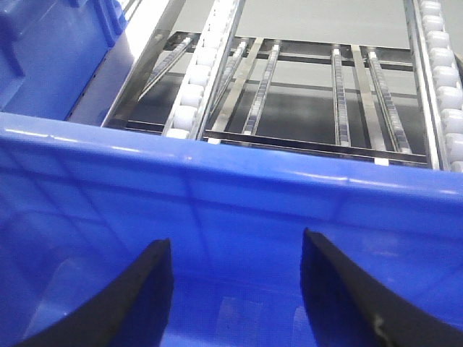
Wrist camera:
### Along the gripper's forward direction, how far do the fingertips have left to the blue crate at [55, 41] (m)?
About 0.267 m.

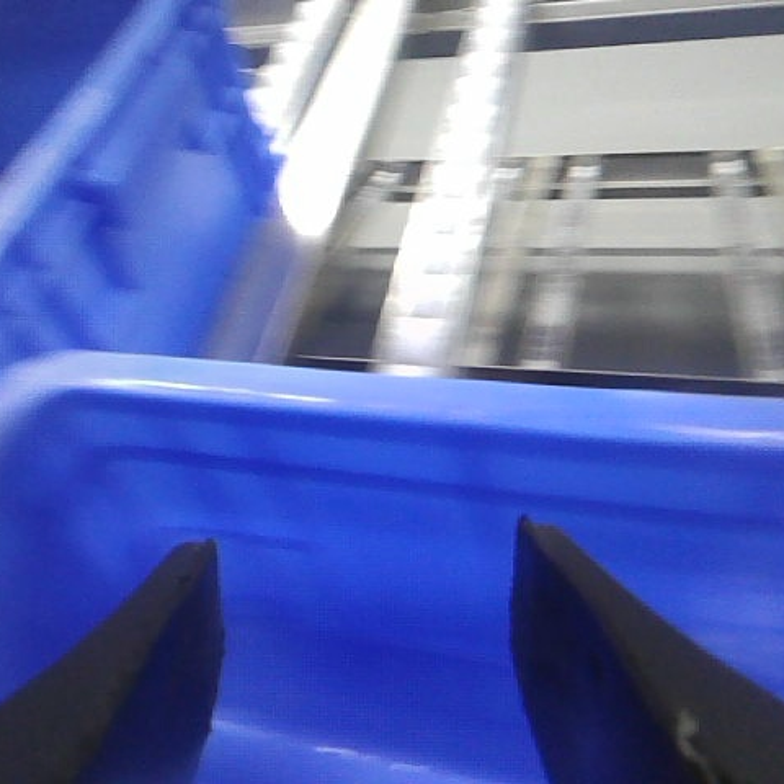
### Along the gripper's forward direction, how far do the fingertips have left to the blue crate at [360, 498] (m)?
About 0.116 m.

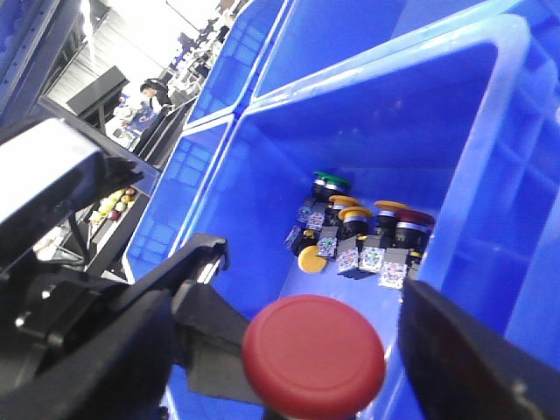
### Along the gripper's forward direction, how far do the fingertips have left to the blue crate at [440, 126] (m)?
About 0.242 m.

